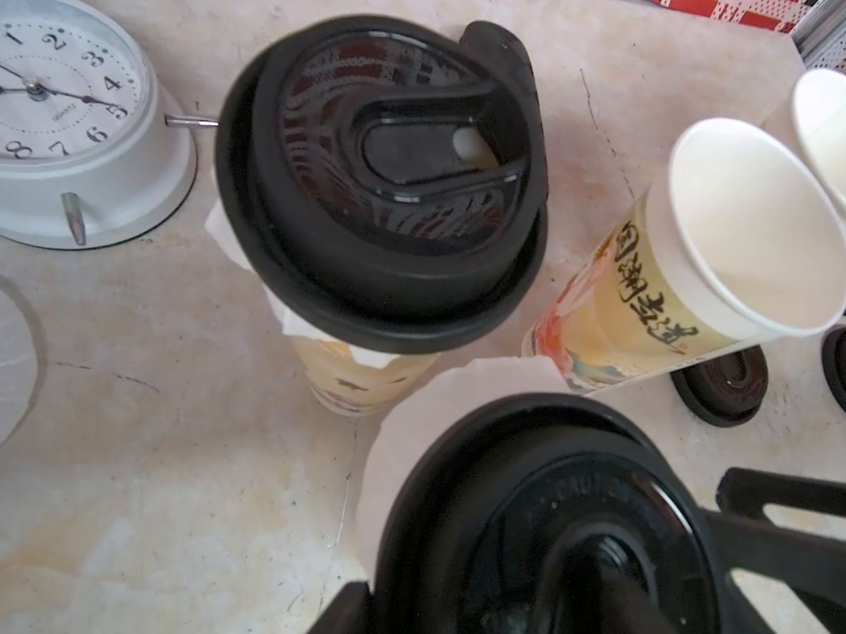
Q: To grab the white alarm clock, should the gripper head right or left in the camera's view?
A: left
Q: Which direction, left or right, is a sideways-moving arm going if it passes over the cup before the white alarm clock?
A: left
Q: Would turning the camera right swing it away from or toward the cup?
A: toward
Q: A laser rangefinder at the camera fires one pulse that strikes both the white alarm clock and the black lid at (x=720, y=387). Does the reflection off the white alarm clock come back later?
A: no
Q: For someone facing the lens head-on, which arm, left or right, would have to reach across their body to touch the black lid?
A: right
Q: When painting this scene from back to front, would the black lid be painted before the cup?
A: yes
